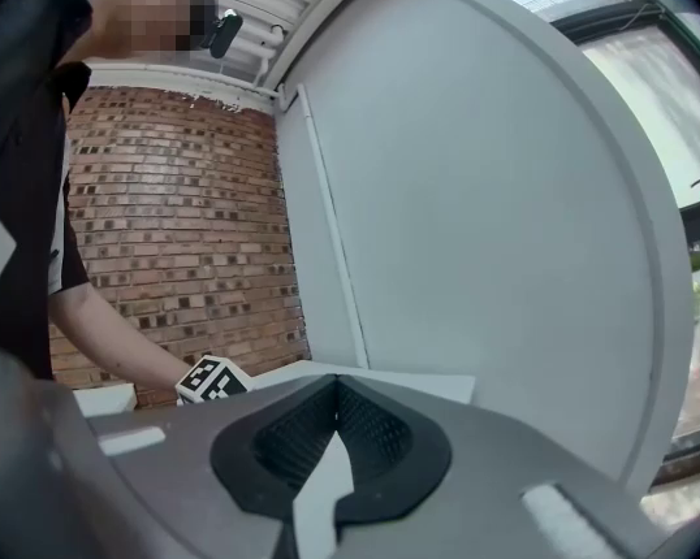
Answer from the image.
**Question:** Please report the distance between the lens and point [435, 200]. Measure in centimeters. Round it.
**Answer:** Its depth is about 52 cm.

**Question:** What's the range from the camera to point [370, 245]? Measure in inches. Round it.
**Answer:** 27 in, roughly.

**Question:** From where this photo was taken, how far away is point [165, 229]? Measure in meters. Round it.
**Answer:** Around 0.65 m.

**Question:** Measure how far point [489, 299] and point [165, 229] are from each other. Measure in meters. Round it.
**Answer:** That's roughly 1.21 m.

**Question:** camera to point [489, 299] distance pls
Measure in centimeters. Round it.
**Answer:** Looks like 43 cm.

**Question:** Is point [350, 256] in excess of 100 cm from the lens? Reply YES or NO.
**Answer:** NO.

